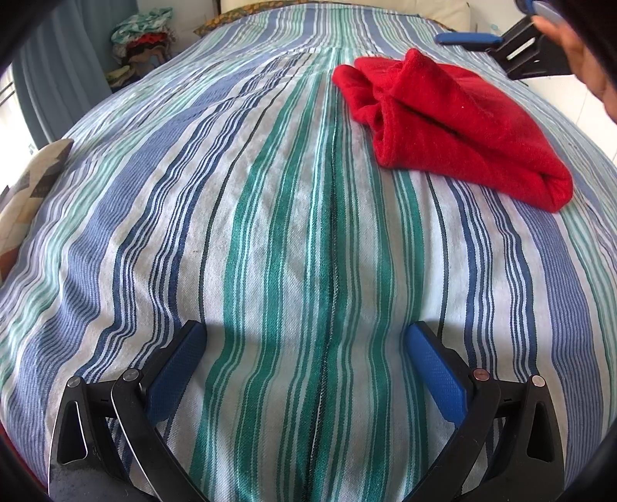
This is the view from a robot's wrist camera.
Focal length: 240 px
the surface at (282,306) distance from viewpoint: 0.093 metres
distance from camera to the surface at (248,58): 0.373 metres
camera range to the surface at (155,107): 0.255 metres
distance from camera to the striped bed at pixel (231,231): 0.110 metres
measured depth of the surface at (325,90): 0.209 metres
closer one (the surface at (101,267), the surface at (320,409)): the surface at (320,409)
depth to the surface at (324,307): 0.092 metres
